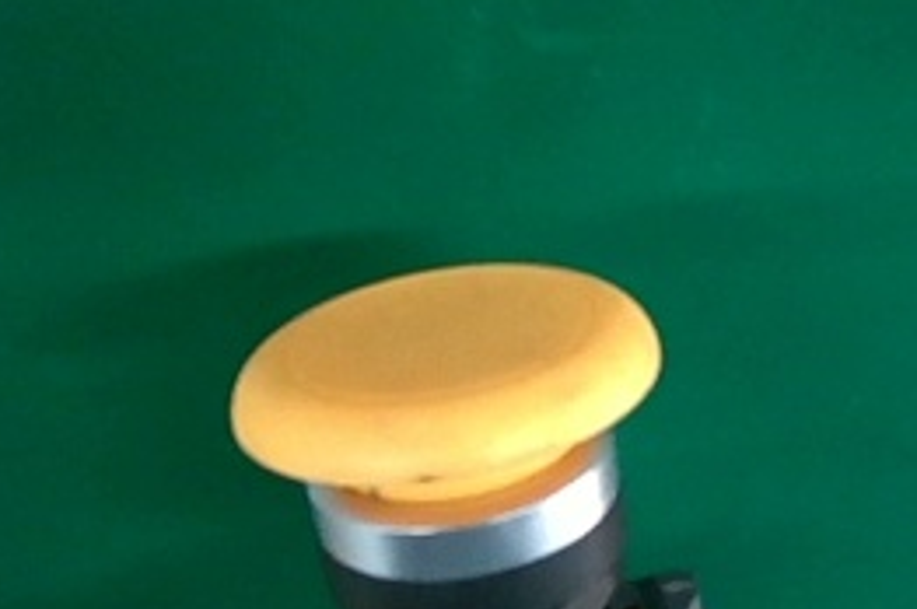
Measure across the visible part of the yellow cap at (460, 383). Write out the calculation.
Actual size ≈ 3.6 cm
Edge pixels: (236, 383), (652, 383)
Size in pixels = 652 - 236 = 416 px
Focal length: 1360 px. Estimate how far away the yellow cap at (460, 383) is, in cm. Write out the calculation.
Distance from the camera = focal length × actual size / size in pixels = 1360 × 3.6 / 416 = 11.8 cm
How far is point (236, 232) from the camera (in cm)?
16.7
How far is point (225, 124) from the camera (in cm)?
16.2
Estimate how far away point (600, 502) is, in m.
0.12
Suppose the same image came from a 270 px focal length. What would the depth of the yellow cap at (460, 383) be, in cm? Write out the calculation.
Distance from the camera = focal length × actual size / size in pixels = 270 × 3.6 / 416 = 2.3 cm
